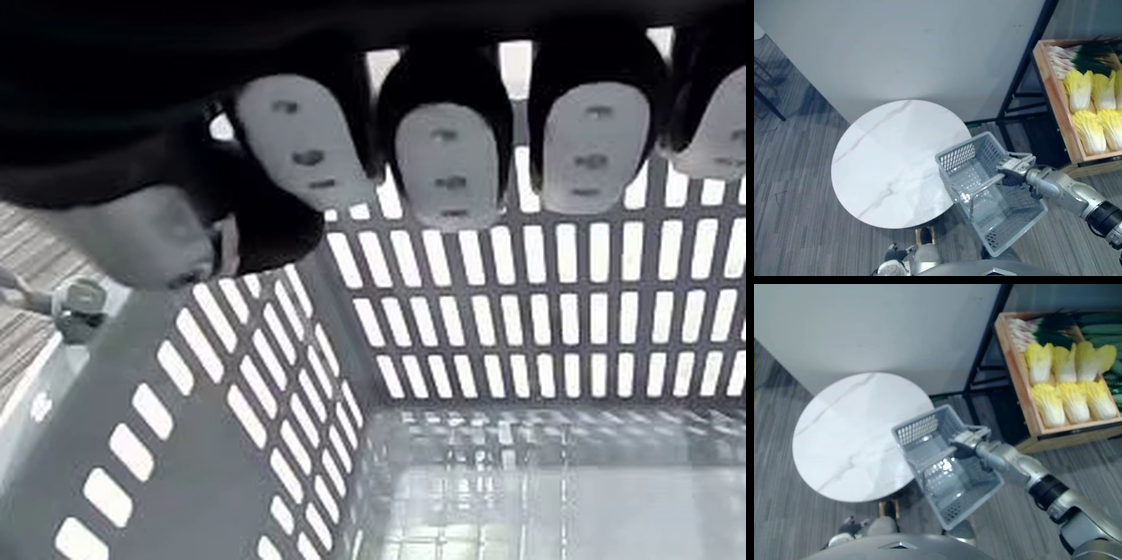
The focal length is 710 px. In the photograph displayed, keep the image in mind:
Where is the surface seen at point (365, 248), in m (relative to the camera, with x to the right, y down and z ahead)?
(-0.002, -0.016, 0.348)

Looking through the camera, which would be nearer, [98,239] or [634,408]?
[98,239]

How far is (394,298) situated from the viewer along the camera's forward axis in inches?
14.72

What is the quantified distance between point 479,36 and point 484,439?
337 millimetres

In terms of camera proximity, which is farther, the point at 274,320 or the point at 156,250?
the point at 274,320

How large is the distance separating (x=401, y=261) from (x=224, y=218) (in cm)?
26.5

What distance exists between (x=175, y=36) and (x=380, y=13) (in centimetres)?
2.0

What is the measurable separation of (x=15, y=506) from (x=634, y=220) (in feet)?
0.92

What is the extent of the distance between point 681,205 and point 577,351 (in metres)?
0.09

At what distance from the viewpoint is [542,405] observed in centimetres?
38.9

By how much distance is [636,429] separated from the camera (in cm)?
36.9

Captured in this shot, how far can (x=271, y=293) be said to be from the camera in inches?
11.99

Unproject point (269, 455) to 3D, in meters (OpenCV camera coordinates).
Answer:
(-0.040, 0.070, 0.303)

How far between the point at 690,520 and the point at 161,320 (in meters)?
0.26

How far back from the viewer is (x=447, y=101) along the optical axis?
72 mm

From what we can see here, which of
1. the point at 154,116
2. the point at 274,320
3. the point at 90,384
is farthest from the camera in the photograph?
the point at 274,320

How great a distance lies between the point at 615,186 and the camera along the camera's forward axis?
8.7 cm

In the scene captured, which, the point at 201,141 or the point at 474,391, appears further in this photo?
the point at 474,391

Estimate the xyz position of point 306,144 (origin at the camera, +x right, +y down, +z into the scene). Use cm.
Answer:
(-0.7, -1.6, 8.1)

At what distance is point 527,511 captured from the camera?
1.193 feet

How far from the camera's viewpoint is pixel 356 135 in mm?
80

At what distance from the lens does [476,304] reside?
35.7 centimetres

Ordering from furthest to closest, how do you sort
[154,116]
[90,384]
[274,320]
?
1. [274,320]
2. [90,384]
3. [154,116]
